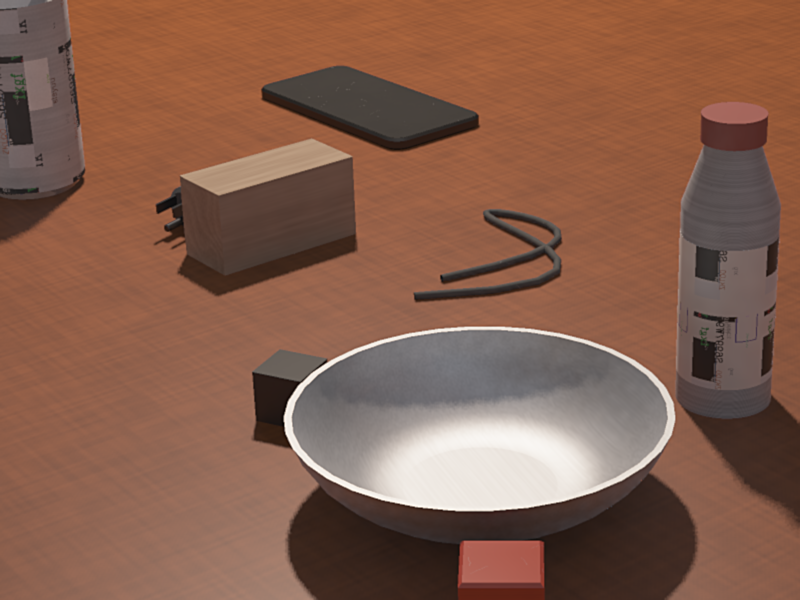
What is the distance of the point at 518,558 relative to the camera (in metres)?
0.730

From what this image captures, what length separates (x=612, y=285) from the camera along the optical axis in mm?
1039

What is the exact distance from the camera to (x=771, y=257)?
869 millimetres

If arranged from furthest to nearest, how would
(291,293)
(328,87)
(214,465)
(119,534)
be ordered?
1. (328,87)
2. (291,293)
3. (214,465)
4. (119,534)

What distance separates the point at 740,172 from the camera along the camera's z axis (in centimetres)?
85.2

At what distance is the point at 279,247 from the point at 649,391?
0.311m

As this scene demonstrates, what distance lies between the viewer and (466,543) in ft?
2.433

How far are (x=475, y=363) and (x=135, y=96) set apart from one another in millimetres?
552

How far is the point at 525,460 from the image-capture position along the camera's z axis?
85.7 centimetres

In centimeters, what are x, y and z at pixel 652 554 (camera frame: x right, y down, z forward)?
(10.5, 10.6, 79.0)

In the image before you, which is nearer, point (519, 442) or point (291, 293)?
point (519, 442)

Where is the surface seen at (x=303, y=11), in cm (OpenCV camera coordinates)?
(-7.9, -23.7, 155.6)

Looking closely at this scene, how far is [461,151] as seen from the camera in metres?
1.240

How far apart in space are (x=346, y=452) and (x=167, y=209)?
32.0 centimetres

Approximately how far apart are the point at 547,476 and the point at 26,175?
18.58 inches

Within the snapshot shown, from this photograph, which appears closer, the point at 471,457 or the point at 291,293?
the point at 471,457

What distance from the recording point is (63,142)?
1.180m
